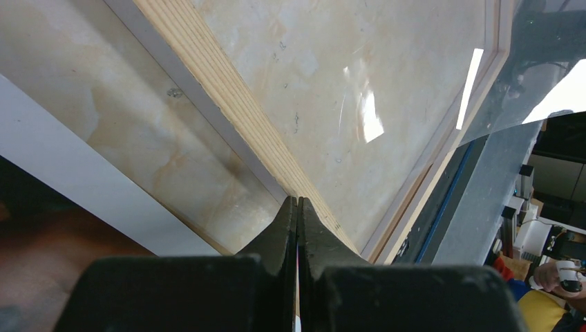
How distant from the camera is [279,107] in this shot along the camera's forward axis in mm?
154

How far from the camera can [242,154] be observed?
0.477 feet

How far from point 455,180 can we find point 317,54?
31.5cm

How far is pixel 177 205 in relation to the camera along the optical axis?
128 millimetres

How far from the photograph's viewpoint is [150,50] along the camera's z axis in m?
0.105

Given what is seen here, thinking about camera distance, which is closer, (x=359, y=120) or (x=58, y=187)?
(x=58, y=187)

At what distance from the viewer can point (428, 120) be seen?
0.963 ft

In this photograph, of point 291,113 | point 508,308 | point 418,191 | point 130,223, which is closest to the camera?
point 508,308

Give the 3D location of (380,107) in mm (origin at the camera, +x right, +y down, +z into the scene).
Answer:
(62, -44, 224)

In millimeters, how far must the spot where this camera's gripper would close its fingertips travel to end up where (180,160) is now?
59

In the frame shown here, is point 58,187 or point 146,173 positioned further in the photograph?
point 146,173

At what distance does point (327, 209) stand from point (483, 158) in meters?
0.403

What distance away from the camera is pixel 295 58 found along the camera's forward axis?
0.153 m

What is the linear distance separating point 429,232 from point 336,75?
289 mm

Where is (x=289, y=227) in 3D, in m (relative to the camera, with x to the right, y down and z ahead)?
(-0.003, 0.021, 0.100)

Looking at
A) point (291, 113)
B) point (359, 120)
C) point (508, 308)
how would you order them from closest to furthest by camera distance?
point (508, 308) → point (291, 113) → point (359, 120)

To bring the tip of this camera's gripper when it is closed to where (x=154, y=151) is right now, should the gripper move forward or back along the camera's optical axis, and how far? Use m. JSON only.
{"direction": "back", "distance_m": 0.034}

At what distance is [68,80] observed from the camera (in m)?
0.091

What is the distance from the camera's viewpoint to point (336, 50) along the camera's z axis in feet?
0.571

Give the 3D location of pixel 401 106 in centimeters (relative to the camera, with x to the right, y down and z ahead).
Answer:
(8.5, -4.9, 24.6)

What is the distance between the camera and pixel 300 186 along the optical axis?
148 millimetres

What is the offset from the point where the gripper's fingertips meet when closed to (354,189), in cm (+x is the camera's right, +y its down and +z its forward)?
(4.4, -0.1, 8.0)

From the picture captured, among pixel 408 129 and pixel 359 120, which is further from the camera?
pixel 408 129

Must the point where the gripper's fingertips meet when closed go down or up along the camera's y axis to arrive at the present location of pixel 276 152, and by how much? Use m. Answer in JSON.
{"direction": "up", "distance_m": 0.025}

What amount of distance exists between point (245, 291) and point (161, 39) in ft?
0.344

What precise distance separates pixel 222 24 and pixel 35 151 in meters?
0.079

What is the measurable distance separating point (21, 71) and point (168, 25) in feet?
0.141
